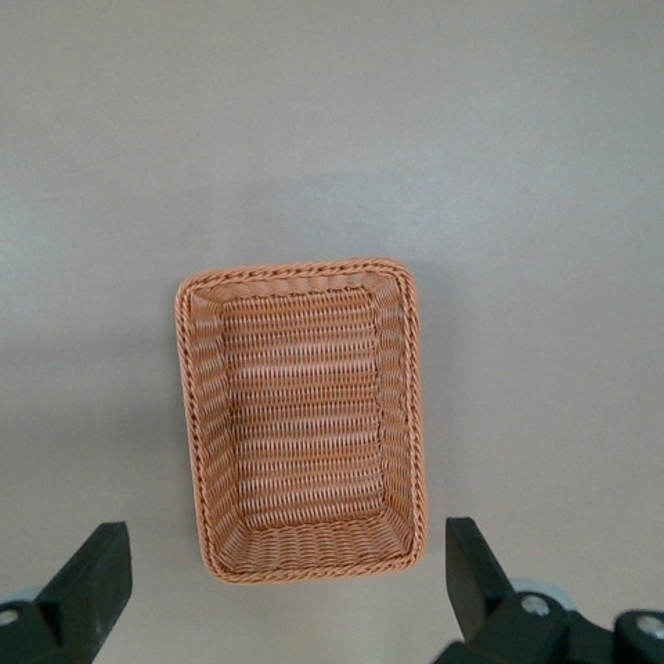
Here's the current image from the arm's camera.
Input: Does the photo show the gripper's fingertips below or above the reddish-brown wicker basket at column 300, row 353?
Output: Below
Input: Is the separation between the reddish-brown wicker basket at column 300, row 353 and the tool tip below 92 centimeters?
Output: Yep
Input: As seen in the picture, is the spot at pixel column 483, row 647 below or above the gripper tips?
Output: Below
